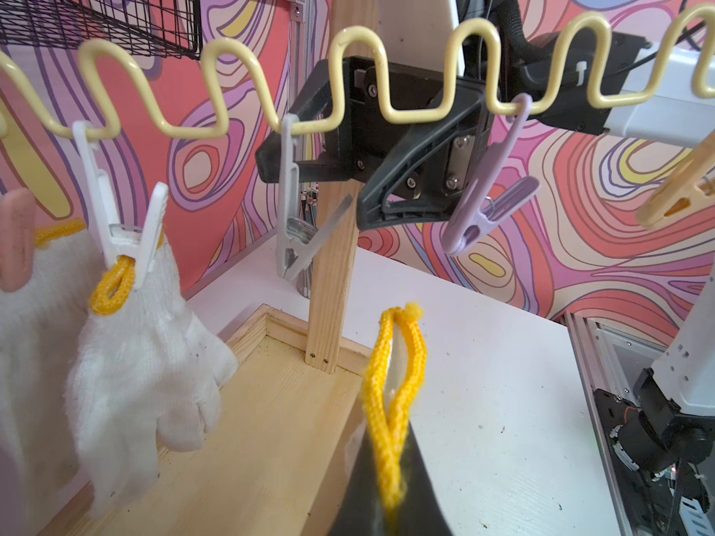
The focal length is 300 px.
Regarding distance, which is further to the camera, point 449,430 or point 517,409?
point 517,409

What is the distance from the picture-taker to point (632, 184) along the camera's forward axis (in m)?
0.505

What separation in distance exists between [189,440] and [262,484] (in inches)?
4.88

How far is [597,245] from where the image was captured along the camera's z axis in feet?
1.898

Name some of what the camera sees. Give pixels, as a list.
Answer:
- free grey clip (291, 223)

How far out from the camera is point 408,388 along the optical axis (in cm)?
9.0

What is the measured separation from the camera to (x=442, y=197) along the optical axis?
0.171 m

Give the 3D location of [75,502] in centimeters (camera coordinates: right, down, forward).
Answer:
(-23.9, 18.8, 28.5)

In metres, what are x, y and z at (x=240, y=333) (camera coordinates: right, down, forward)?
(-0.163, 0.087, 0.445)

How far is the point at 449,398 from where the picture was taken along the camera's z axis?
461 mm

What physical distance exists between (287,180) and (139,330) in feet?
0.436

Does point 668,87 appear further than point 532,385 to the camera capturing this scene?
No

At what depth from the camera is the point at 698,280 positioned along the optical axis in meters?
0.533

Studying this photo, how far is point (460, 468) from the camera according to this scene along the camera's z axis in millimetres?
387

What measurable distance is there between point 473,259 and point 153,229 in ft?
2.174

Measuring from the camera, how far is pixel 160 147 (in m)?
0.460

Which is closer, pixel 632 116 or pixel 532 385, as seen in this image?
pixel 632 116

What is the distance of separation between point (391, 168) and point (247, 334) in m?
0.386
